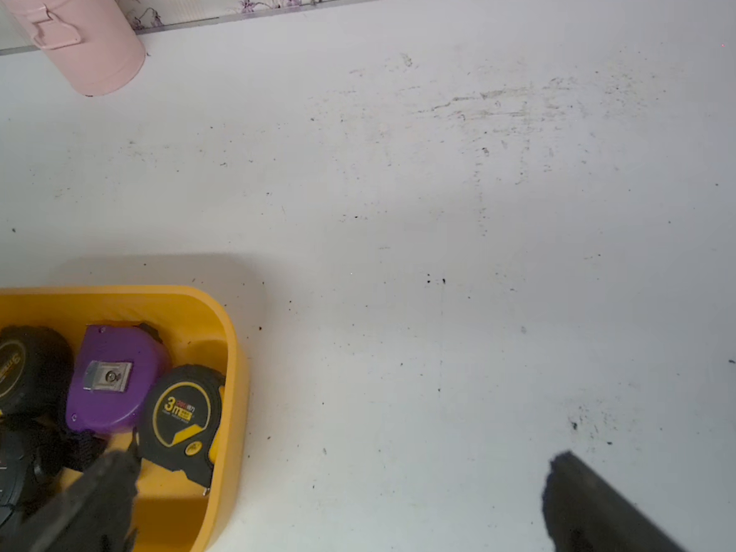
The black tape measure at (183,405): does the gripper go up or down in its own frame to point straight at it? down
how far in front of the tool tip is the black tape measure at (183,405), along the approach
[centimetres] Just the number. 13.8
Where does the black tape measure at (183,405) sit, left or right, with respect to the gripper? left
